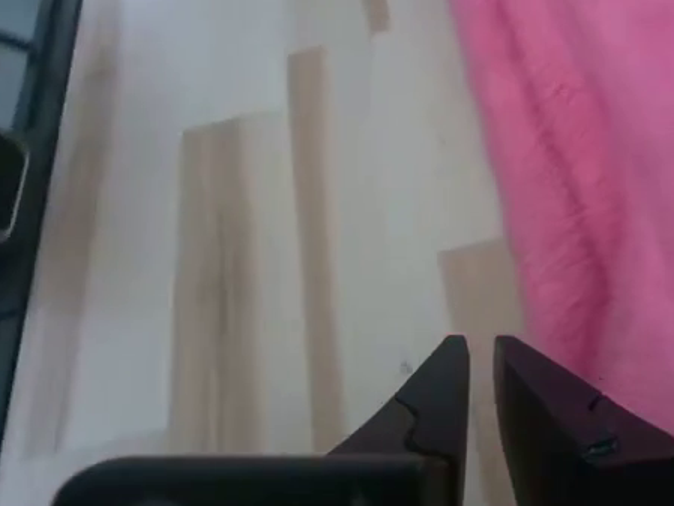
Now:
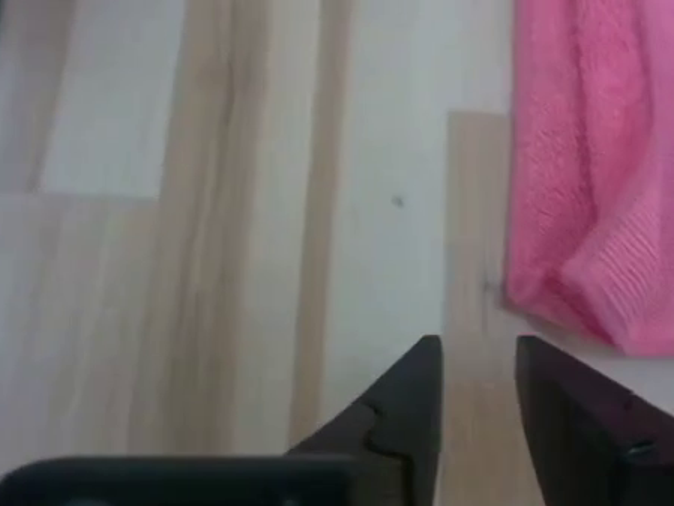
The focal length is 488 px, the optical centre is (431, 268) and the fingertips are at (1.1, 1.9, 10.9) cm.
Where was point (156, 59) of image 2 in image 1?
[157, 290]
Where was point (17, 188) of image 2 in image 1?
[44, 450]
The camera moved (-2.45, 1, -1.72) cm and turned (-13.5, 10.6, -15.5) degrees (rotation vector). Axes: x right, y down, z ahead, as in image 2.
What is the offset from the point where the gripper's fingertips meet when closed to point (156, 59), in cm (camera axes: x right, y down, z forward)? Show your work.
Match in image 1: (157, 290)
Lens distortion: small
With the camera's turn undone = (157, 290) rotated by (13.5, -10.6, 15.5) degrees = (31, 68)
Shift in x = 31 - 156 = -125 px
Pixels from centre = 31 - 431 = -400 px
Depth = (focal length * move right - pixels from centre * move ahead) / shift = (488 * (-2.45) - (-400) * (-1.72)) / (-125) = (-1195.6 - 688) / (-125) = -1883.6 / (-125) = 15.1 cm
Right of the camera = (x - centre x) * depth / focal length = (156 - 431) * 15.1 / 488 = -8.5 cm
Down from the camera = (y - centre y) * depth / focal length = (59 - 268) * 15.1 / 488 = -6.5 cm
Offset = (right, down, depth) - fingertips = (-8.5, -6.5, 15.1) - (1.1, 1.9, 10.9) = (-9.6, -8.4, 4.2) cm
Would the fingertips close on that exact spot? no
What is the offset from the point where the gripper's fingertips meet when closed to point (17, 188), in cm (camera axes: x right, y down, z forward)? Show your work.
Match in image 1: (44, 450)
Lens distortion: small
With the camera's turn undone = (44, 450) rotated by (13.5, -10.6, 15.5) degrees = (-137, 214)
Shift in x = -137 - 17 = -154 px
Pixels from centre = -137 - 431 = -568 px
Depth = (focal length * move right - pixels from centre * move ahead) / shift = (488 * (-2.45) - (-568) * (-1.72)) / (-154) = (-1195.6 - 976.96) / (-154) = -2172.56 / (-154) = 14.1 cm
Right of the camera ≈ -12.1 cm
Down from the camera ≈ -2.4 cm
Offset = (right, down, depth) - fingertips = (-12.1, -2.4, 14.1) - (1.1, 1.9, 10.9) = (-13.2, -4.3, 3.2) cm
Would the fingertips close on that exact spot? no
